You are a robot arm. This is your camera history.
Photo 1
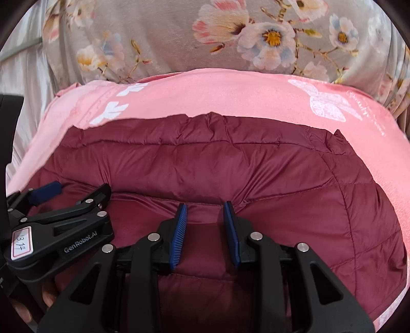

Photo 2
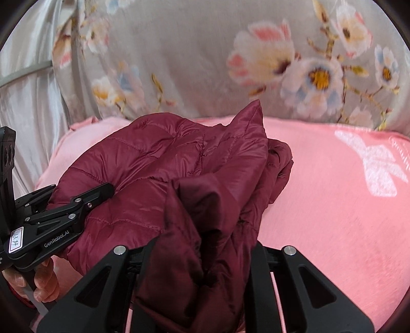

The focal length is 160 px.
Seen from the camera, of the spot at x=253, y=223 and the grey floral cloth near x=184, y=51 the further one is the grey floral cloth near x=184, y=51.
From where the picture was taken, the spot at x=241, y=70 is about 0.334 m away.
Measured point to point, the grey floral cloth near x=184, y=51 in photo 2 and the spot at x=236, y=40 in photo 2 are 0.134 m apart.
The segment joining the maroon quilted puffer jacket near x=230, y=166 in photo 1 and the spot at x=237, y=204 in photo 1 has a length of 0.032 m.
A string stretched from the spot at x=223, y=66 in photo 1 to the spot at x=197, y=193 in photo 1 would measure 0.518 m.
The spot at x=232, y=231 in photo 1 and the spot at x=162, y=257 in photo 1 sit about 0.041 m from each other.
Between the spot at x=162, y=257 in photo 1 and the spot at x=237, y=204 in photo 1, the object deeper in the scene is the spot at x=237, y=204 in photo 1.
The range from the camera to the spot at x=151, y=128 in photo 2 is 0.201 m.
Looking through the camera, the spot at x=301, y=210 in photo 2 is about 0.184 m away.
